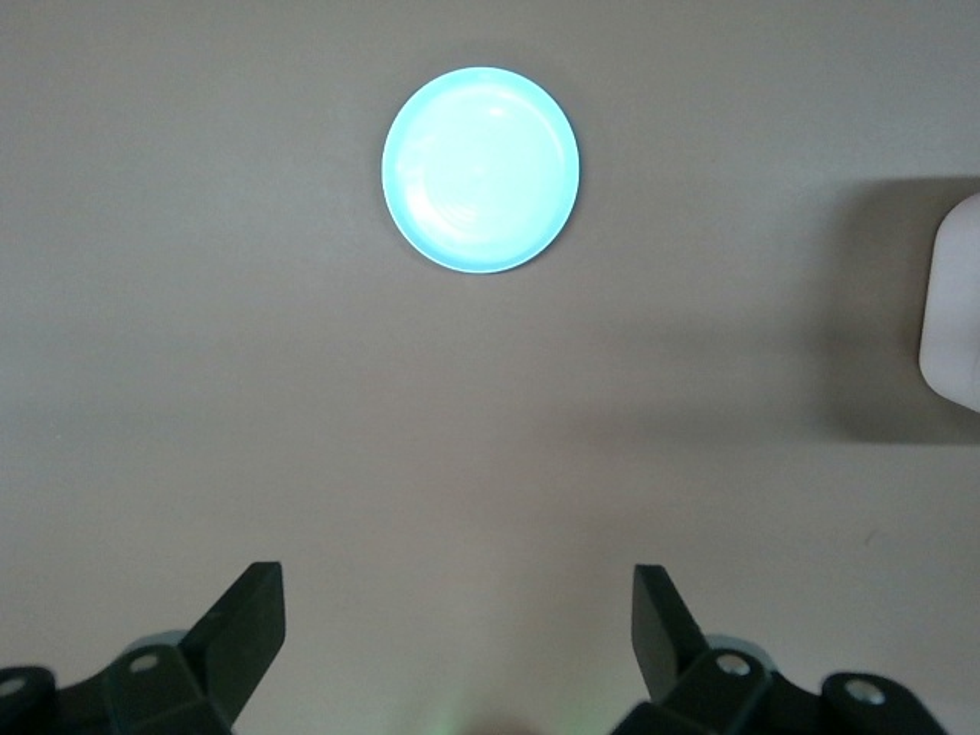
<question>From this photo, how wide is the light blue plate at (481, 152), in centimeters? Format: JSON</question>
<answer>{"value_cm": 18.3}</answer>
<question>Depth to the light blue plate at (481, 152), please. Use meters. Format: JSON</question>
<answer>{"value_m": 0.561}</answer>
